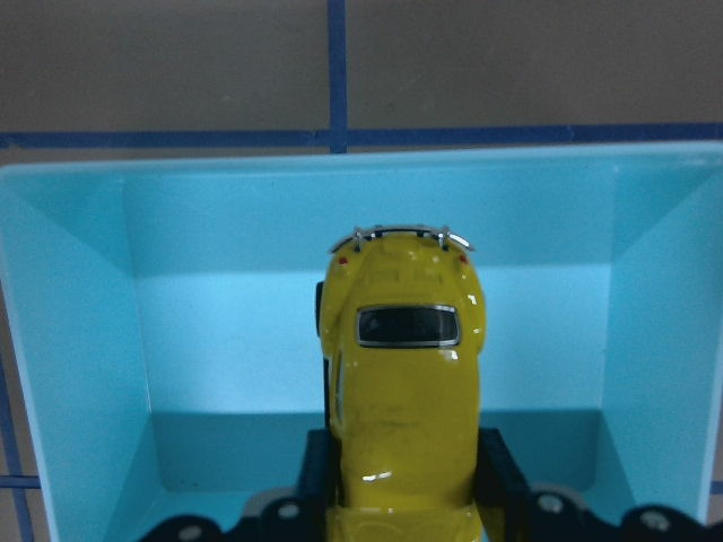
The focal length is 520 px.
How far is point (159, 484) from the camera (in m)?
0.364
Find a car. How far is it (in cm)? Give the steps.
Pixel: (400, 298)
Endpoints: (325, 383), (478, 383)
Apparent span = 478 - 325 = 153 px
Physical span ≈ 4.2 cm
Depth = focal length * physical span / apparent span = 520 * 4.2 / 153 = 14.3 cm
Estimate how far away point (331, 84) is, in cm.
30.4
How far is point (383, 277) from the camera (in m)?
0.141
